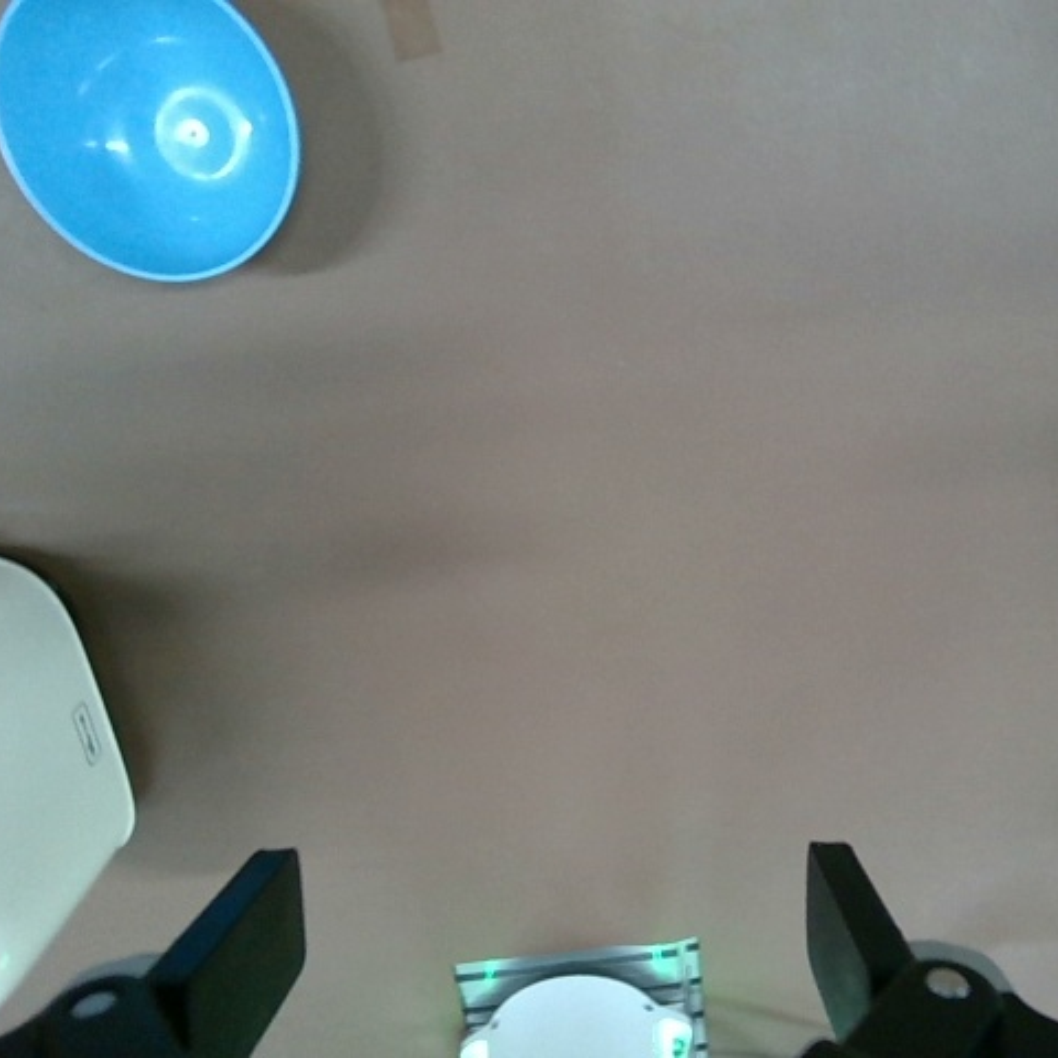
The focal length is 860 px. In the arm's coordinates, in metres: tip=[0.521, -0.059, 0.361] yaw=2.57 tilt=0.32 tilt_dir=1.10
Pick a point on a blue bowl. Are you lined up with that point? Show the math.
Blue bowl: at (144, 120)
Spot straight below the gripper: (570, 396)
Offset right in the picture ~ -0.207 m
Offset up in the picture ~ 0.150 m
Picture right, in the arm's axes = (cos(yaw), sin(yaw)) = (cos(2.57), sin(2.57)) = (-0.841, 0.541)
Picture up, in the arm's axes = (-sin(yaw), cos(yaw)) = (-0.541, -0.841)
Move = offset right * picture right + offset up * picture up = -0.207 * (-0.841, 0.541) + 0.150 * (-0.541, -0.841) = (0.093, -0.238) m
Goal = tip + move = (0.521, -0.059) + (0.093, -0.238) = (0.614, -0.297) m
Length of the move = sqrt(0.093**2 + (-0.238)**2) = 0.256 m
Lined up (within 0.02 m)? 0.256 >= 0.02, so no
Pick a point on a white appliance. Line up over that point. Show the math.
White appliance: at (16, 792)
Spot straight below the gripper: (570, 396)
Offset right in the picture ~ -0.310 m
Offset up in the picture ~ -0.183 m
Picture right, in the arm's axes = (cos(yaw), sin(yaw)) = (cos(2.57), sin(2.57)) = (-0.841, 0.541)
Picture up, in the arm's axes = (-sin(yaw), cos(yaw)) = (-0.541, -0.841)
Move = offset right * picture right + offset up * picture up = -0.310 * (-0.841, 0.541) + (-0.183) * (-0.541, -0.841) = (0.360, -0.014) m
Goal = tip + move = (0.521, -0.059) + (0.360, -0.014) = (0.881, -0.073) m
Length of the move = sqrt(0.360**2 + (-0.014)**2) = 0.360 m
Lined up already (within 0.02 m)? 0.360 >= 0.02, so no
